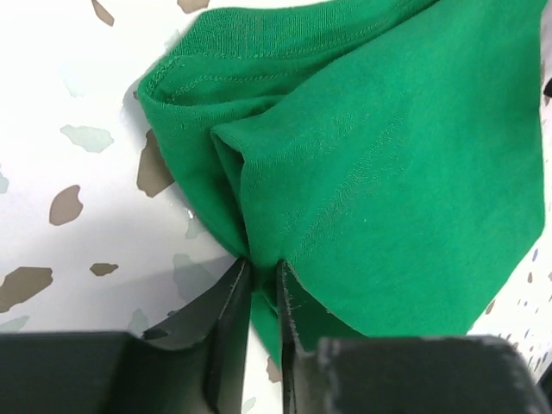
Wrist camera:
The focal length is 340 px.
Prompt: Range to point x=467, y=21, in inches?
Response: 6.4 in.

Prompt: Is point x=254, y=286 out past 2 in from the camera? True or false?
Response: True.

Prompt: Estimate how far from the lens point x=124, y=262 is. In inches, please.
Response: 4.9 in.

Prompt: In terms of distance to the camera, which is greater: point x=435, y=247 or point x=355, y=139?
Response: Point x=435, y=247.

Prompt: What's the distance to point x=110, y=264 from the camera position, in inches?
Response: 4.8 in.

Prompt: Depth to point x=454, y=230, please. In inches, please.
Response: 7.9 in.

